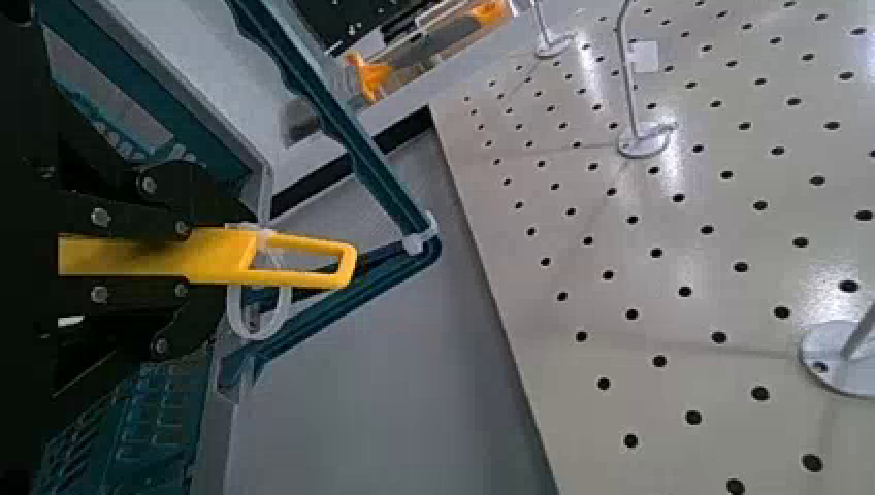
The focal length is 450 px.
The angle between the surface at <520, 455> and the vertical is 90 deg.
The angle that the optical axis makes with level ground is 43 deg.
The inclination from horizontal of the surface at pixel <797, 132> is 1 deg.
